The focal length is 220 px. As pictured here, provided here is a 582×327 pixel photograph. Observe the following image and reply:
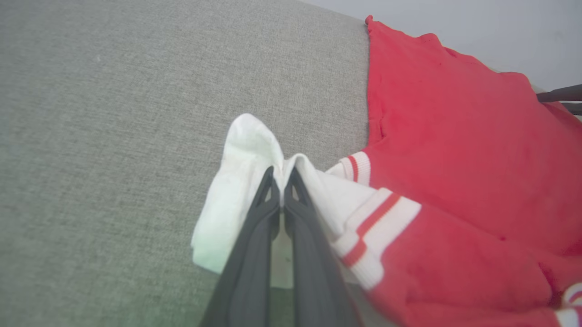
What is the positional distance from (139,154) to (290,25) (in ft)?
0.671

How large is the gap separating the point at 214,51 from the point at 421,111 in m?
0.186

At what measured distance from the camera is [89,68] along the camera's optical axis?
0.143m

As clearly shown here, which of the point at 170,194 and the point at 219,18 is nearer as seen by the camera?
the point at 170,194

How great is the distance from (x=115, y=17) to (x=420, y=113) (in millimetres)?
277

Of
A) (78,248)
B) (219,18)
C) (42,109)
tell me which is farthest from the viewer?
(219,18)

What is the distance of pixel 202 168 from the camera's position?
0.122m

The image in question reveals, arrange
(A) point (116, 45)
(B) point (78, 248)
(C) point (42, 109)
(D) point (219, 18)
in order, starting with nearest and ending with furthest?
(B) point (78, 248) → (C) point (42, 109) → (A) point (116, 45) → (D) point (219, 18)

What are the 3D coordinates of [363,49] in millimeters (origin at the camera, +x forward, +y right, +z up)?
(244, 83, 118)

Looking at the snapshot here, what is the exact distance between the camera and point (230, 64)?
6.84 inches

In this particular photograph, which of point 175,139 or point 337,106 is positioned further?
point 337,106

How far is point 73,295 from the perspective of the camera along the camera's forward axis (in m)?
0.084

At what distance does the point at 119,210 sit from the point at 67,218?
0.021 metres

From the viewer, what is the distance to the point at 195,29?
0.630 ft

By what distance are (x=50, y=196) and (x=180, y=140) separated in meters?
0.064

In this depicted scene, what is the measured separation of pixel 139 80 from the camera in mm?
146

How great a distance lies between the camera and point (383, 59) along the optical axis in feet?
0.763

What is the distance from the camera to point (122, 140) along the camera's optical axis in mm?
121

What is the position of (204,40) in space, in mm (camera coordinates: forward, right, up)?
(185, -70, 97)

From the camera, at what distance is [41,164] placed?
105 mm

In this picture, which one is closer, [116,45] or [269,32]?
[116,45]

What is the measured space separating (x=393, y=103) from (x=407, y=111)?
0.013m

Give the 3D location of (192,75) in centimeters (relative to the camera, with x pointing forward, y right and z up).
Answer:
(15.8, -6.8, 5.8)
